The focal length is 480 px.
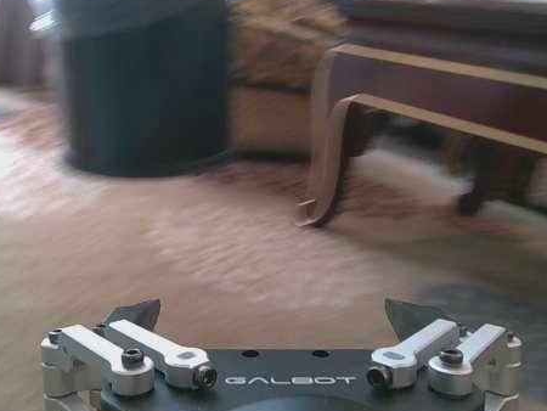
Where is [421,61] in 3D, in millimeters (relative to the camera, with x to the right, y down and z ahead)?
(249, -244, 811)

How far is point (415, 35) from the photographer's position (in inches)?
32.05

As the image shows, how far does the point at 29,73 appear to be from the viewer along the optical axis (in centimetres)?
200.8

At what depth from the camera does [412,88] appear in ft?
2.73

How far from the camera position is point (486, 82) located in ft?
2.41

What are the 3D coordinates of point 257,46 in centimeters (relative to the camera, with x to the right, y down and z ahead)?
(-4.5, -43.3, 128.8)

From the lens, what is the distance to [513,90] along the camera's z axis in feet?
2.33

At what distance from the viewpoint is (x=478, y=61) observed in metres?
0.74

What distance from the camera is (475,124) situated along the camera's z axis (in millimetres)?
760

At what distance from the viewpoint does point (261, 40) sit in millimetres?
1286

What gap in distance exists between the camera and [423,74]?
811 mm

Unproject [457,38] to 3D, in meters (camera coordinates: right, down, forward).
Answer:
(0.292, -0.266, 0.762)
